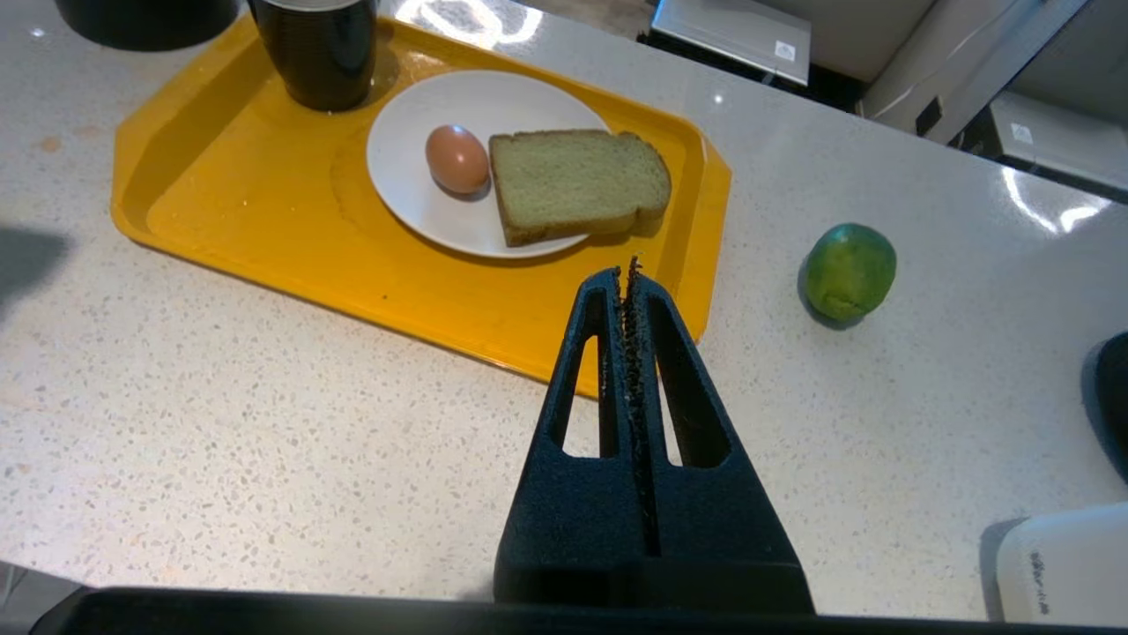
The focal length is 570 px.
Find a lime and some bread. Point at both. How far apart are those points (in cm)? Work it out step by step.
Lime: at (851, 261), depth ≈ 41.5 cm
Bread: at (582, 179), depth ≈ 42.9 cm
Difference across the image ≈ 20.7 cm
Depth difference = 42.9 - 41.5 = 1.4 cm
Total distance = √(difference across the image² + depth difference²) = √(20.7² + 1.4²) = 20.7 cm
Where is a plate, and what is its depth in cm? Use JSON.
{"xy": [495, 102], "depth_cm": 48.8}
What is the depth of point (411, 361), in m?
0.369
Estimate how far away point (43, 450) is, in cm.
30.2
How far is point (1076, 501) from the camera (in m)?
0.412
